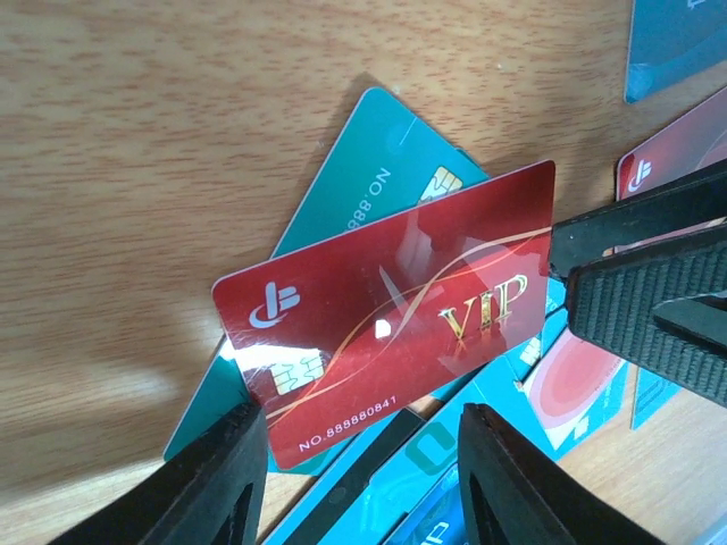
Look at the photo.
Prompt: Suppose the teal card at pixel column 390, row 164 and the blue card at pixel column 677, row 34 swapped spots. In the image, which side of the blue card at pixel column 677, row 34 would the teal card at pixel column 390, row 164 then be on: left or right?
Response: right

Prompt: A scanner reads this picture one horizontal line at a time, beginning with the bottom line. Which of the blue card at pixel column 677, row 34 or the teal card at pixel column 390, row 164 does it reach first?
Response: the teal card

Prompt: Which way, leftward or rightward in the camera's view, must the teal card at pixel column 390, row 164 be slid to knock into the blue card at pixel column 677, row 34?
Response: rightward

